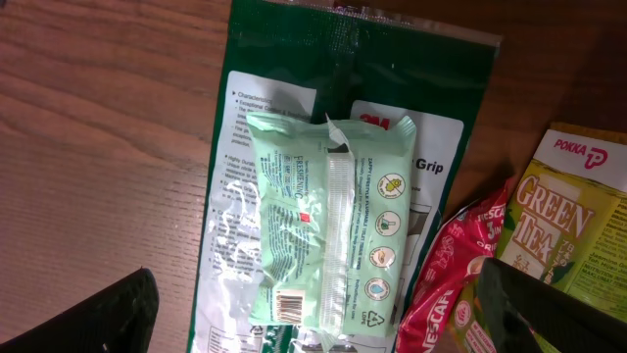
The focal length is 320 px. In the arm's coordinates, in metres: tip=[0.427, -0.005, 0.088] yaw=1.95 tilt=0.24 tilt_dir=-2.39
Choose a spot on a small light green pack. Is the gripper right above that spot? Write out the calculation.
Small light green pack: at (334, 166)
Where the gripper would land: (322, 223)
Offset right in the picture ≈ 0.005 m
Offset up in the picture ≈ 0.027 m
Picture right, in the arm's axes = (cos(yaw), sin(yaw)) = (cos(1.95), sin(1.95)) = (-0.370, 0.929)
Picture up, in the arm's axes = (-sin(yaw), cos(yaw)) = (-0.929, -0.370)
Move = offset right * picture right + offset up * picture up = 0.005 * (-0.370, 0.929) + 0.027 * (-0.929, -0.370) = (-0.027, -0.005) m
Target = tip + move = (0.427, -0.005) + (-0.027, -0.005) = (0.400, -0.010) m
Length of the move = sqrt((-0.027)^2 + (-0.005)^2) = 0.027 m
Lined up (within 0.02 m)? 0.027 >= 0.02, so no
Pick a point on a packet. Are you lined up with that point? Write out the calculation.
Packet: at (466, 238)
Where the gripper would land: (322, 223)
Offset right in the picture ≈ 0.077 m
Offset up in the picture ≈ -0.015 m
Picture right, in the arm's axes = (cos(yaw), sin(yaw)) = (cos(1.95), sin(1.95)) = (-0.370, 0.929)
Picture up, in the arm's axes = (-sin(yaw), cos(yaw)) = (-0.929, -0.370)
Move = offset right * picture right + offset up * picture up = 0.077 * (-0.370, 0.929) + (-0.015) * (-0.929, -0.370) = (-0.015, 0.077) m
Target = tip + move = (0.427, -0.005) + (-0.015, 0.077) = (0.412, 0.072) m
Length of the move = sqrt((-0.015)^2 + 0.077^2) = 0.078 m
Lined up (within 0.02 m)? 0.078 >= 0.02, so no
